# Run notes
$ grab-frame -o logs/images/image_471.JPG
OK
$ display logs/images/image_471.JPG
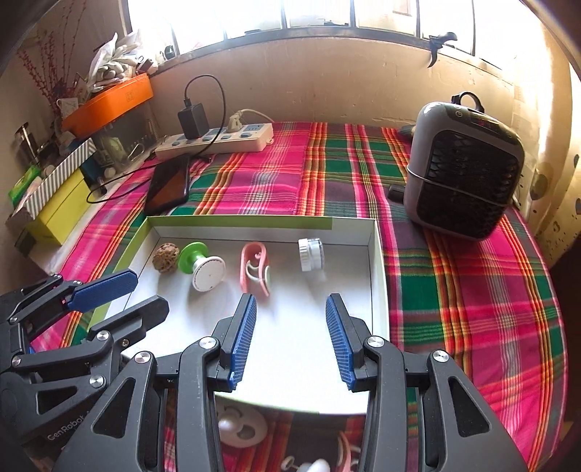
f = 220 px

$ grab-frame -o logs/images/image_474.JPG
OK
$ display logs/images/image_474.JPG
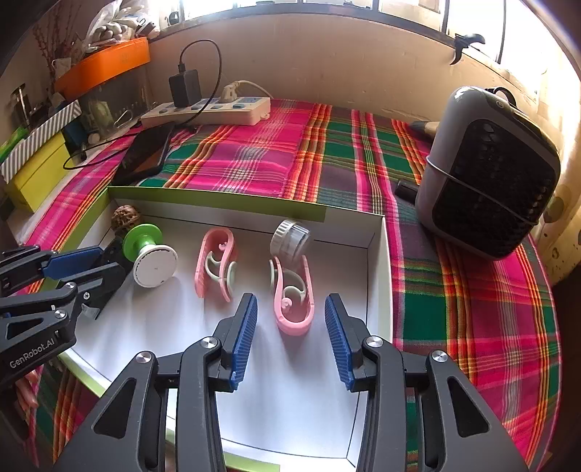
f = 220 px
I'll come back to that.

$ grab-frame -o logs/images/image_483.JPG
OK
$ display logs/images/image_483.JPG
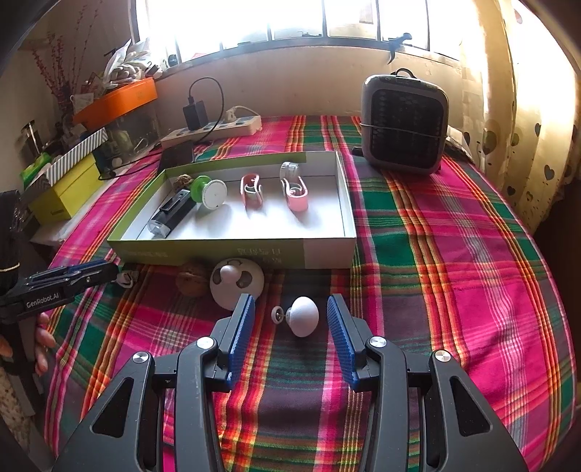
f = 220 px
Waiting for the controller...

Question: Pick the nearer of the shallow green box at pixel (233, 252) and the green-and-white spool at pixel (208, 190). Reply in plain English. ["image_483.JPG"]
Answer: The shallow green box is closer to the camera.

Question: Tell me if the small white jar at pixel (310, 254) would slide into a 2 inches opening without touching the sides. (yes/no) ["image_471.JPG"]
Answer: yes

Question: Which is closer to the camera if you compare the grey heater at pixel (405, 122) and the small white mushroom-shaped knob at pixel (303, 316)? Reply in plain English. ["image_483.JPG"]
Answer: Looks like the small white mushroom-shaped knob.

